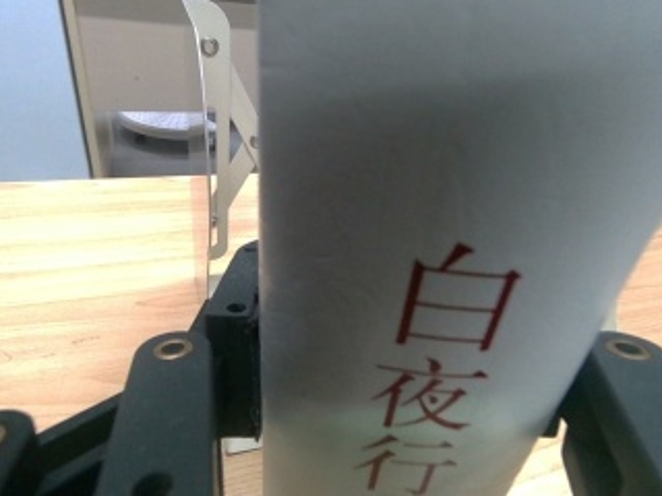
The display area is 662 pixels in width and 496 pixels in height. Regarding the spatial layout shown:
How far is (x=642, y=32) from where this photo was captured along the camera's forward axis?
40 millimetres

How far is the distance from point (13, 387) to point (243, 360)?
203 millimetres

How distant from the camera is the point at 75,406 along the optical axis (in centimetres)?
21.2

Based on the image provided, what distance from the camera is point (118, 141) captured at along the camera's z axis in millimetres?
1711

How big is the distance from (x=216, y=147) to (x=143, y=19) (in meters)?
1.101

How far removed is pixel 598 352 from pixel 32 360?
10.14 inches

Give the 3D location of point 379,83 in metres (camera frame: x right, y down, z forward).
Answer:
(0.005, -0.016, 0.043)

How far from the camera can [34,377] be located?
0.728ft

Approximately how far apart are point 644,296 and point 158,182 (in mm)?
425

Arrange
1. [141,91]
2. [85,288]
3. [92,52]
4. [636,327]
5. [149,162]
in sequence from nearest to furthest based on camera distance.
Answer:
[85,288] < [636,327] < [92,52] < [141,91] < [149,162]

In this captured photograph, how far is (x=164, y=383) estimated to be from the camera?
2.47 inches

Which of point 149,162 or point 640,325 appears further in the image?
point 149,162

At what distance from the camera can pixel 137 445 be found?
0.172ft

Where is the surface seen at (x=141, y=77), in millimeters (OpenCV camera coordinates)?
(-517, -466, 1212)

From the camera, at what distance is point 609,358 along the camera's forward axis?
70mm

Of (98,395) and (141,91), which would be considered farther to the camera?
(141,91)

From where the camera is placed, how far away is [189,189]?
1.327 ft

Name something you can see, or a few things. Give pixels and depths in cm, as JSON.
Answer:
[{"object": "white book", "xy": [464, 238], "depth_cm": 5.0}]
